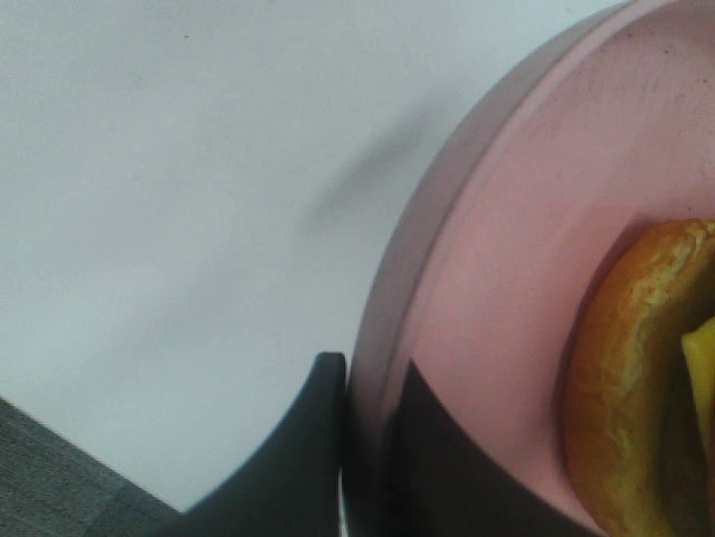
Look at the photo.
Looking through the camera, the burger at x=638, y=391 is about 134 millimetres away.
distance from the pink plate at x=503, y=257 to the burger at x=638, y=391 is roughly 46 millimetres
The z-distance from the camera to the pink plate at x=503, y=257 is 130 millimetres.
